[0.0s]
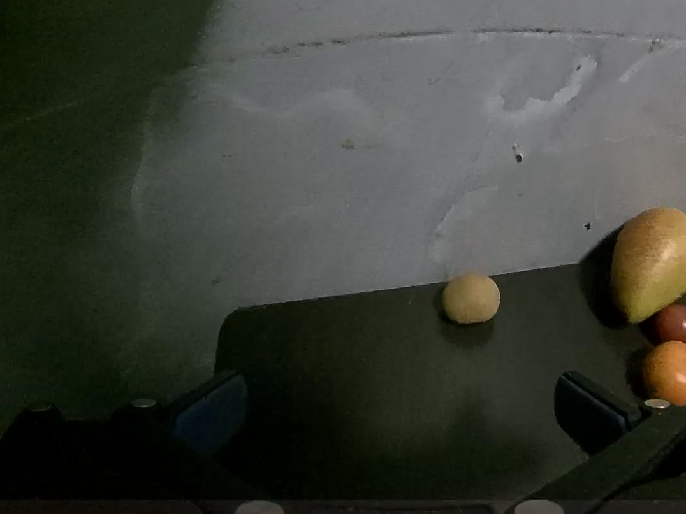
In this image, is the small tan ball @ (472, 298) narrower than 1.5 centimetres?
No.
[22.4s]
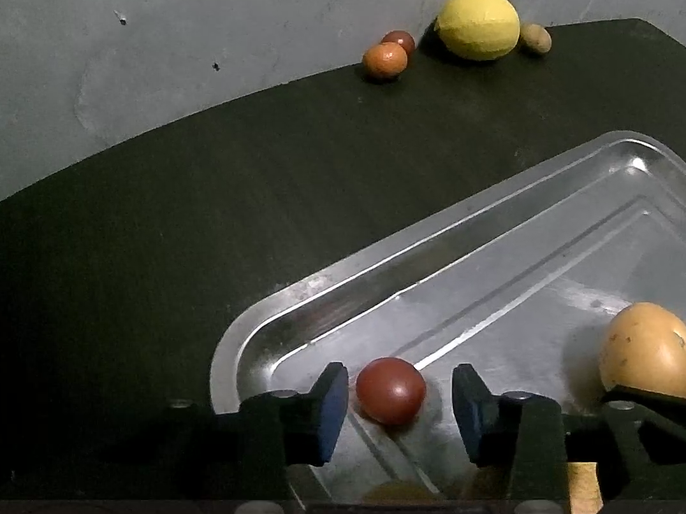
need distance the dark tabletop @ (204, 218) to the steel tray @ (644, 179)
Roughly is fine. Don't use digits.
Twenty-four centimetres.
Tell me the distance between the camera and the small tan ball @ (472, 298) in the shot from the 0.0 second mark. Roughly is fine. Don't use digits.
Twenty centimetres.
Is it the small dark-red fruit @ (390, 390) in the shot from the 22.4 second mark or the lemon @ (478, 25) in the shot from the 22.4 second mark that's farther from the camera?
The lemon.
